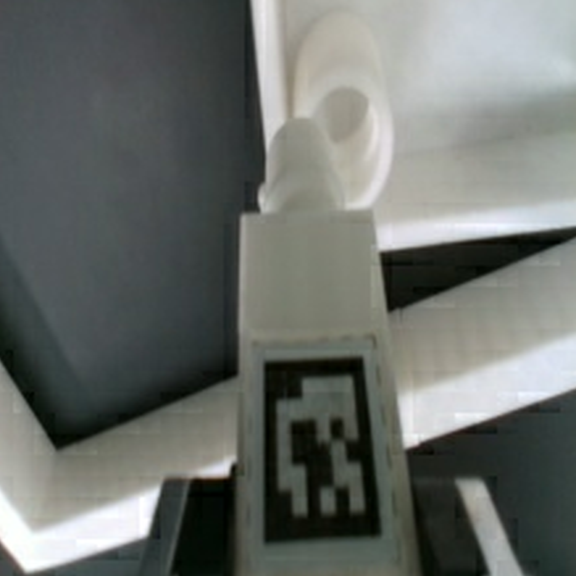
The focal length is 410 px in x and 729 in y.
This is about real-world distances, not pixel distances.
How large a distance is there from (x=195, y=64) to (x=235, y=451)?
10.3 centimetres

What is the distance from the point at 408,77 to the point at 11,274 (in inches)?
7.35

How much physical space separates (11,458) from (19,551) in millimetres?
32

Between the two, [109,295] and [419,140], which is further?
[109,295]

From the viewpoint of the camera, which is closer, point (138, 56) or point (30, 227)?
point (138, 56)

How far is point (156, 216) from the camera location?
0.609 ft

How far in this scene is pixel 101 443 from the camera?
0.773ft

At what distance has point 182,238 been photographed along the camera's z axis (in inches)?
7.47

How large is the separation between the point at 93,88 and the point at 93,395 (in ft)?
0.351

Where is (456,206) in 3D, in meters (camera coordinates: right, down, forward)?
(0.061, -0.017, 0.151)

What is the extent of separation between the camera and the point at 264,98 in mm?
130

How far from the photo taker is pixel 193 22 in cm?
15.3

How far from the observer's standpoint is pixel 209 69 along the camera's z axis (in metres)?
0.160

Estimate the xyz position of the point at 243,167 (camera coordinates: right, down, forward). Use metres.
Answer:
(-0.019, -0.029, 0.175)

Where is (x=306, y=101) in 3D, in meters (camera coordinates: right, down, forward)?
(0.006, -0.034, 0.133)

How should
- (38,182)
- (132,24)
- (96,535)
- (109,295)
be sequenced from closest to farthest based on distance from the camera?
(132,24)
(38,182)
(109,295)
(96,535)

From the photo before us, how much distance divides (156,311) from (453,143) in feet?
0.469

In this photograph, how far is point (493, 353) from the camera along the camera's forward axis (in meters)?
0.179

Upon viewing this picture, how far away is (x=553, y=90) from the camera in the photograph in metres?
0.158

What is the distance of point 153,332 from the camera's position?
212mm

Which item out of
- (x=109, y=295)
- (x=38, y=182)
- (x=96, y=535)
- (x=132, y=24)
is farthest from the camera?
(x=96, y=535)

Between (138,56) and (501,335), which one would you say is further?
(501,335)

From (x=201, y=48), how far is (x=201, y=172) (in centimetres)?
3.1
